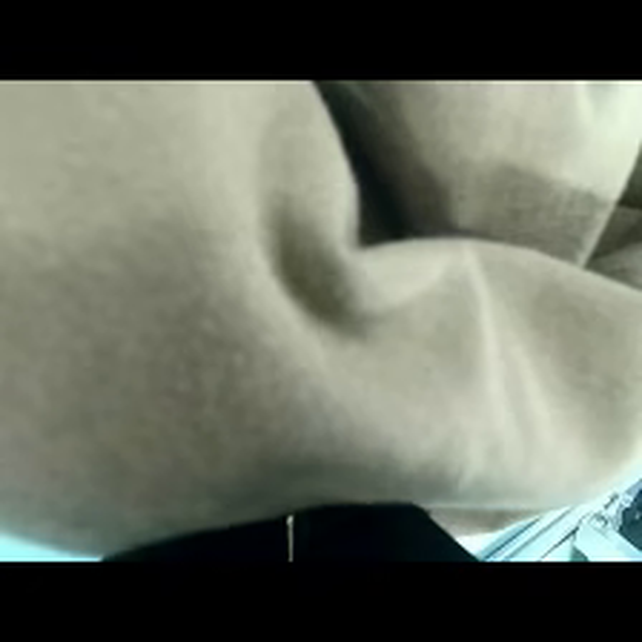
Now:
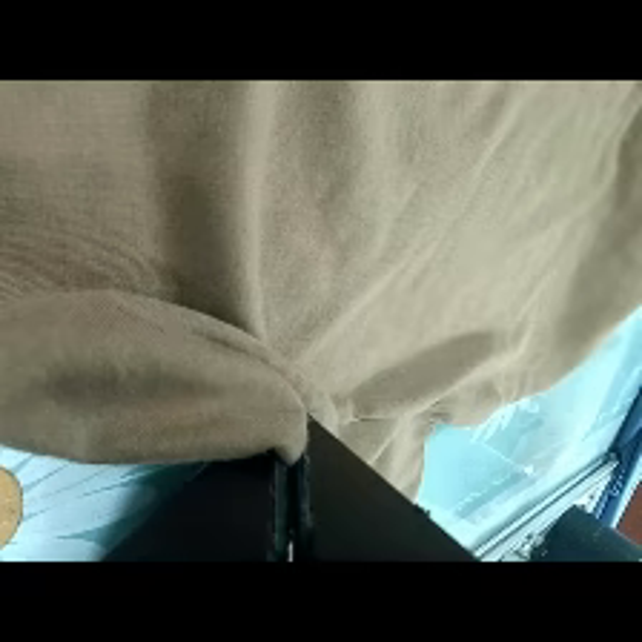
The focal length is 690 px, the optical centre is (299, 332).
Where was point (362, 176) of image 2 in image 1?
out of view
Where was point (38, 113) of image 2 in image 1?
out of view
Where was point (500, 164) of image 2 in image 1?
out of view
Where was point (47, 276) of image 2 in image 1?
out of view
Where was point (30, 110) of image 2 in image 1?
out of view
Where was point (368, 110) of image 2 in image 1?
out of view
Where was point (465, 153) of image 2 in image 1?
out of view
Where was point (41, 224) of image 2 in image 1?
out of view
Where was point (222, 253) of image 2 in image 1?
out of view
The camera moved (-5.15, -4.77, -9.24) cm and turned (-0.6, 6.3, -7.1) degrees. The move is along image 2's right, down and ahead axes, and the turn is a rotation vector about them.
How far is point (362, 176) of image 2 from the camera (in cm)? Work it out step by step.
In image 1: out of view, so can't triangulate
Depth by eye ≈ 19.4 cm
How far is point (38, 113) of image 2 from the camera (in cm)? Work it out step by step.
In image 1: out of view, so can't triangulate
Depth by eye ≈ 12.5 cm
